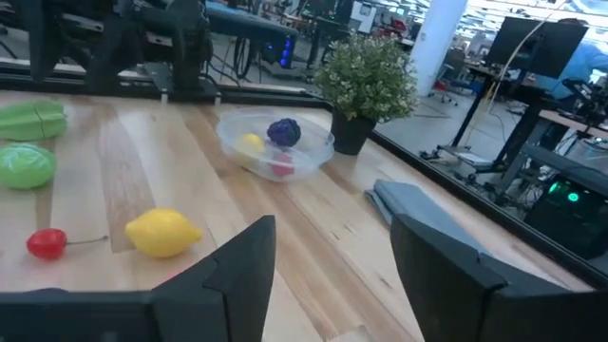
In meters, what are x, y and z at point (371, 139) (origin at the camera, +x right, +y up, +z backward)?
(0.154, 0.078, -0.721)

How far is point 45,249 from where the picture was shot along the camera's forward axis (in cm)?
24.0

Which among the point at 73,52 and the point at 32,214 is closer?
the point at 32,214

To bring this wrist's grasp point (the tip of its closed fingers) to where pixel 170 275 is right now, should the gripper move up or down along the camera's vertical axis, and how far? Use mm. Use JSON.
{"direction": "down", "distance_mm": 70}

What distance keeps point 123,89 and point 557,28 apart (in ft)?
11.357

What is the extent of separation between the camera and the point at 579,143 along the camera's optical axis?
2.876 m

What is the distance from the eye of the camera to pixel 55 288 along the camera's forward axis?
0.228 metres

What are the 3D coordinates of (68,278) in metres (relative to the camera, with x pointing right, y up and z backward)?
(-0.184, -0.082, -0.238)

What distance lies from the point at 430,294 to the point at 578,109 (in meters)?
3.435

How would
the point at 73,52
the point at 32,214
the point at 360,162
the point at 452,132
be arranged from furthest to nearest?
1. the point at 452,132
2. the point at 360,162
3. the point at 73,52
4. the point at 32,214

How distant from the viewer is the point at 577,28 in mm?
2621

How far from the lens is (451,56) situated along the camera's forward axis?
4165 millimetres

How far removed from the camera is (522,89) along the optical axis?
291.3cm

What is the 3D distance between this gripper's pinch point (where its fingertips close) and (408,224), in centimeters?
2.6

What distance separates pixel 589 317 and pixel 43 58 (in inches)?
16.11

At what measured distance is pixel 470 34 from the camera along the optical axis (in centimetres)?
396.2

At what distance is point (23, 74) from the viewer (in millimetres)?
498

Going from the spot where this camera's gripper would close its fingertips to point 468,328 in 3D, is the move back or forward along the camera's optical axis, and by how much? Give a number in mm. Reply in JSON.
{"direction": "back", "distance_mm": 45}

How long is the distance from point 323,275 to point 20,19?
15.58 inches

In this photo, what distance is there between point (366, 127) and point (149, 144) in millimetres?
366

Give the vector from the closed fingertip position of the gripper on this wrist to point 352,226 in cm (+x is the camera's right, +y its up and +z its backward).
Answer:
(5.0, -5.1, -28.9)

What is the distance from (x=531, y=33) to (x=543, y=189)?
1.413 m

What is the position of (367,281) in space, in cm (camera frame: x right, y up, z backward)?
(6.3, -11.2, -31.7)

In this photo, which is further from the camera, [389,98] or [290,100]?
[290,100]

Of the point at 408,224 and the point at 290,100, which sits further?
the point at 290,100

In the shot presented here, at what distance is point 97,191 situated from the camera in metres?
0.332

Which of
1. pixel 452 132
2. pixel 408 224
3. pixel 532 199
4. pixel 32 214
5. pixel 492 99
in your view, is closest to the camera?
pixel 408 224
